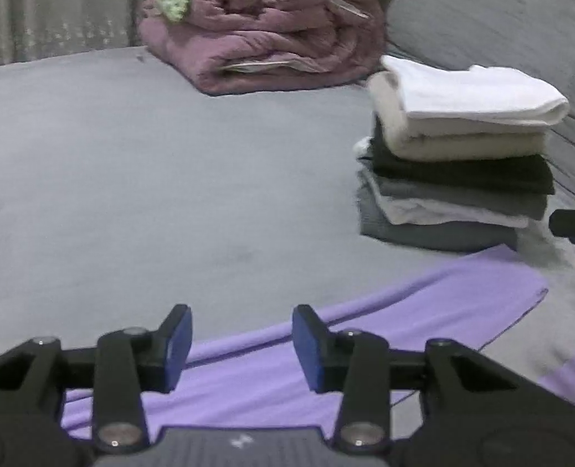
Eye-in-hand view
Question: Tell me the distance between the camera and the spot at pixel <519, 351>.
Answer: 33.2cm.

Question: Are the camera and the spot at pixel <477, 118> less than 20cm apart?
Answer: Nope.

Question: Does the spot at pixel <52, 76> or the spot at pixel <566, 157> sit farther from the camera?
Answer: The spot at pixel <52, 76>.

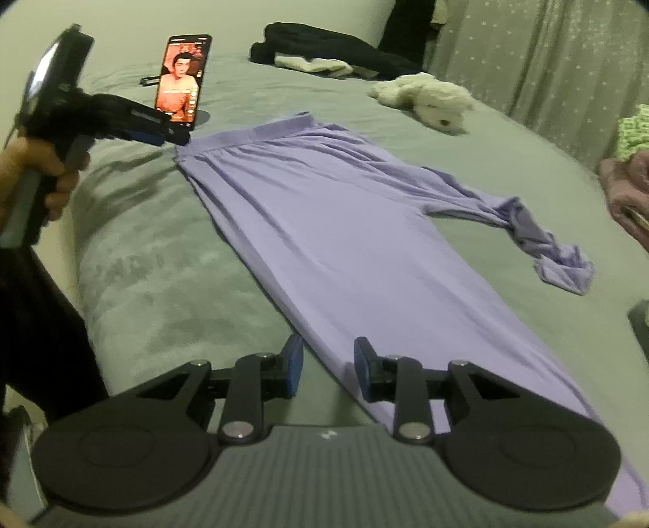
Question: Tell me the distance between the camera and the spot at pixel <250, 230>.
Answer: 23.9cm.

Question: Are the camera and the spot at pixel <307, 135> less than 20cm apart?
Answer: Nope.

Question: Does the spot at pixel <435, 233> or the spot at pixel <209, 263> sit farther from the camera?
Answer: The spot at pixel <435, 233>.

